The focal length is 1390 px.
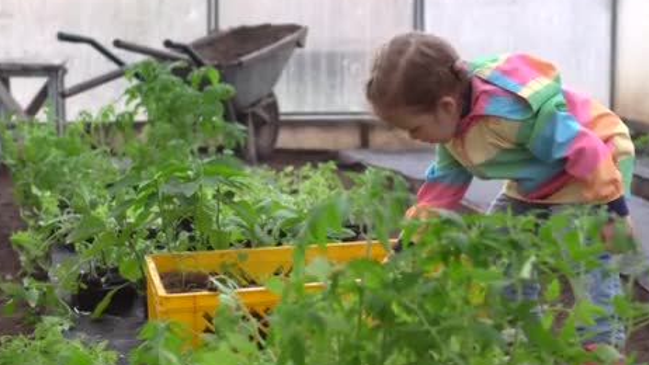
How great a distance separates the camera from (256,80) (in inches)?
354

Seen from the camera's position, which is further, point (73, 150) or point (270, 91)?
point (270, 91)

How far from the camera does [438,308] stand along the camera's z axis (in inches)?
80.6

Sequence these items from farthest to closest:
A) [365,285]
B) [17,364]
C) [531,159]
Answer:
[531,159], [17,364], [365,285]

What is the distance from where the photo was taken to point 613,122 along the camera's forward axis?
3.45 m

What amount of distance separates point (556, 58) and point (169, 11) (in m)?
2.99

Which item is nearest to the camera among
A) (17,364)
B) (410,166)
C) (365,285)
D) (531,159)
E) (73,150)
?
(365,285)

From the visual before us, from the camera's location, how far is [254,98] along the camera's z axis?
9156 millimetres

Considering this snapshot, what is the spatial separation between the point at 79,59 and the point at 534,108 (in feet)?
24.6

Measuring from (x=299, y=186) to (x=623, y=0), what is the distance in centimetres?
556

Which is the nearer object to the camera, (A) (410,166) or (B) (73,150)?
(B) (73,150)

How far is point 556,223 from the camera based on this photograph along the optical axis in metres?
2.05

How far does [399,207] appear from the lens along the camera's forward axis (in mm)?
2075

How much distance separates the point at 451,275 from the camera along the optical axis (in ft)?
6.73

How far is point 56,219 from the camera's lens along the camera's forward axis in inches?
179

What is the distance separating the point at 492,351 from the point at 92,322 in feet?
7.28

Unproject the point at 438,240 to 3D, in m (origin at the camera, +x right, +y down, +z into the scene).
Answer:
(0.17, 0.09, 2.06)

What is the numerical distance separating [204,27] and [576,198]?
24.3 ft

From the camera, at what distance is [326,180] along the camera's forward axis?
6708 mm

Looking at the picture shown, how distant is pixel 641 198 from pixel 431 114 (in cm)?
453

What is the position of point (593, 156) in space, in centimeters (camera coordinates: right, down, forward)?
(61, -6, 314)

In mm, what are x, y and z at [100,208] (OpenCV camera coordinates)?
(-756, 88, 4706)

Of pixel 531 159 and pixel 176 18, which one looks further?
pixel 176 18
